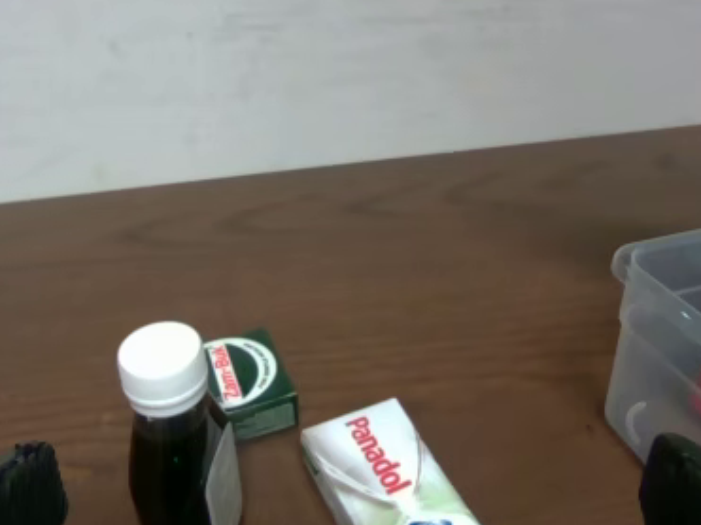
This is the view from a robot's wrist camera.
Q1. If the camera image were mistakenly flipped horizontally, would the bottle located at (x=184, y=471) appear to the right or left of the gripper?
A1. Right

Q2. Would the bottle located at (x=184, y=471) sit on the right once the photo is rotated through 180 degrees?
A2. Yes

